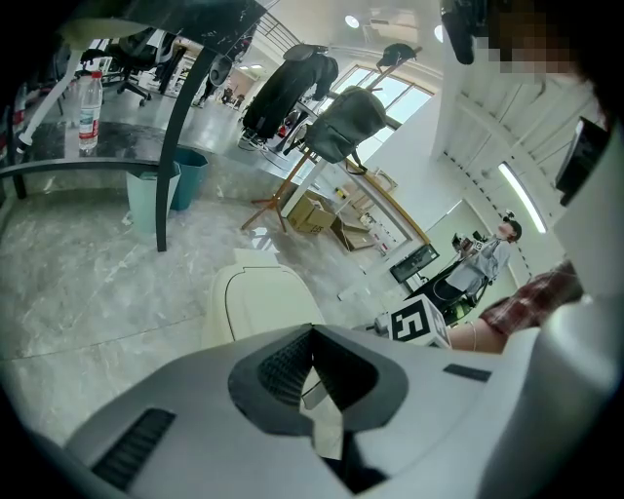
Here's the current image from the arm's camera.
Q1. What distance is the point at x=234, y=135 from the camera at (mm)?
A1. 1183 mm

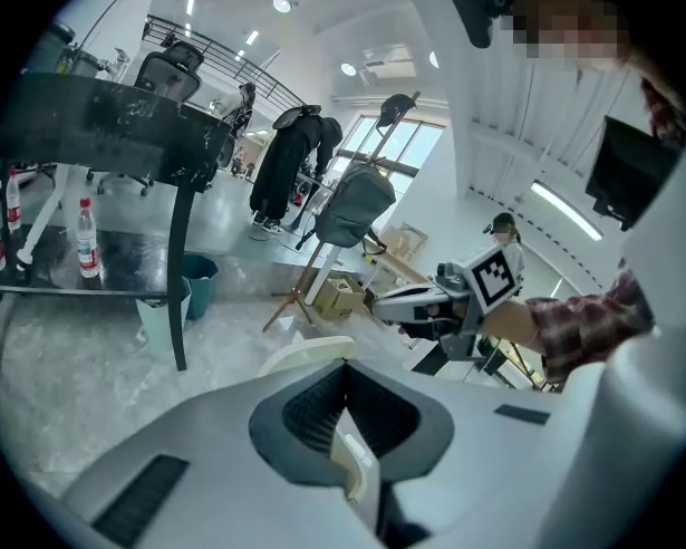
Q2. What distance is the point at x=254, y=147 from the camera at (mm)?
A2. 5122 mm

